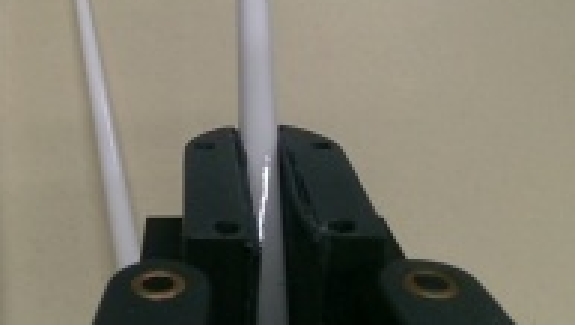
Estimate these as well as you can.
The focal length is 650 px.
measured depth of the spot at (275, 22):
226 millimeters
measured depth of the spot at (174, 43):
208 millimeters
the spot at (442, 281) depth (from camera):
75 millimeters
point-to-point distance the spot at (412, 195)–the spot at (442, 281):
115 millimeters
